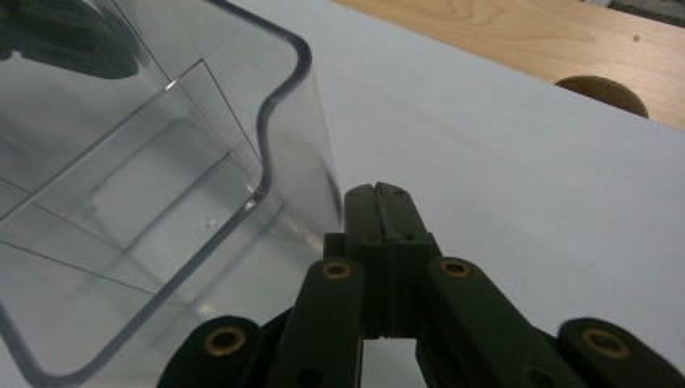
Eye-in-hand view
A string stretched from point 62,165 to point 516,177 would measure 0.22 m.
From where the picture was taken, point 485,167 is about 0.15 m away.
From the camera's viewpoint, the closer of point 417,256 and point 62,165 is point 417,256.
Point 516,177 has a depth from the camera of 0.15 m.
The estimated depth of point 241,301 from the camera is 0.14 m.
Straight-line distance, point 209,259 to point 417,256: 0.10 m.
The image puts point 136,364 at a depth of 0.12 m.
The camera is separated from point 209,259 by 0.15 m.
